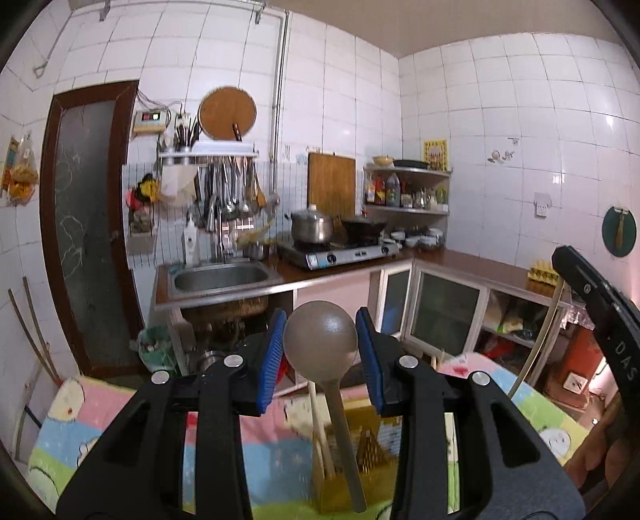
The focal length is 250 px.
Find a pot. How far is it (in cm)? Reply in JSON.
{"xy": [312, 226], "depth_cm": 131.5}
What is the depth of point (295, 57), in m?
1.382
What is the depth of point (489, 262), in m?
1.509
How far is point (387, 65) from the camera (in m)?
1.874
